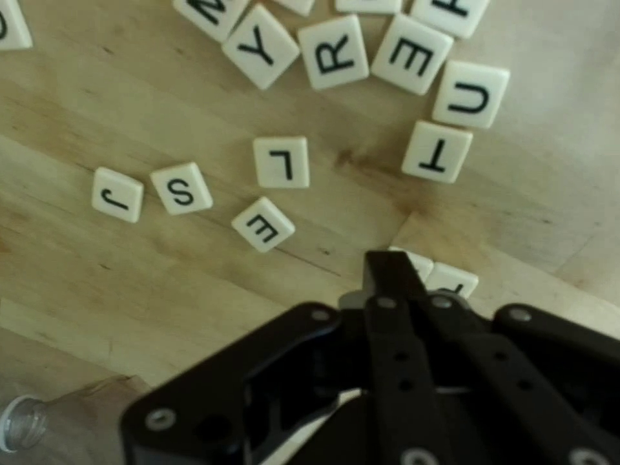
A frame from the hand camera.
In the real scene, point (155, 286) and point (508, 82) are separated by 16.5cm, point to point.
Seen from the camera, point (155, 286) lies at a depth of 21.6cm.
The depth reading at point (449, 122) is 15.3cm.
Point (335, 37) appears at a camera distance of 14.3cm.
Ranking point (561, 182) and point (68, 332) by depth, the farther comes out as point (68, 332).
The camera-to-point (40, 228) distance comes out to 20.5cm.
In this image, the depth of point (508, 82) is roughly 14.7cm.
